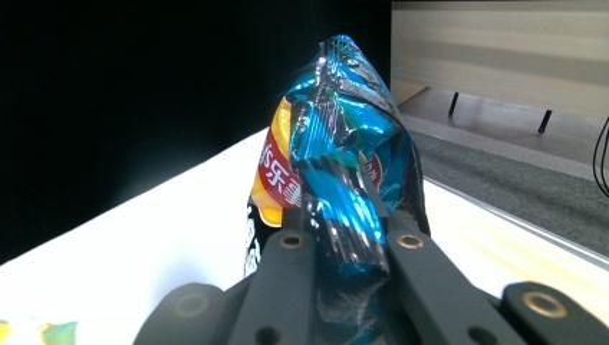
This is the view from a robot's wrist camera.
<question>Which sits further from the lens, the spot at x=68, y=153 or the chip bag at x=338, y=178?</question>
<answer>the spot at x=68, y=153</answer>
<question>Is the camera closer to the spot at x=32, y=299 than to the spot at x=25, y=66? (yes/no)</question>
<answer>yes</answer>
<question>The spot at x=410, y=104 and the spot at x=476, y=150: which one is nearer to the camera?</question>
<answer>the spot at x=476, y=150</answer>
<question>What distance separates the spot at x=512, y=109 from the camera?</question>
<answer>5.3 feet</answer>
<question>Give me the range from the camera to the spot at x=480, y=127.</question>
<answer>5.1 feet</answer>
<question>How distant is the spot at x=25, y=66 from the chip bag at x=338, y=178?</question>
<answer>3.7 feet</answer>
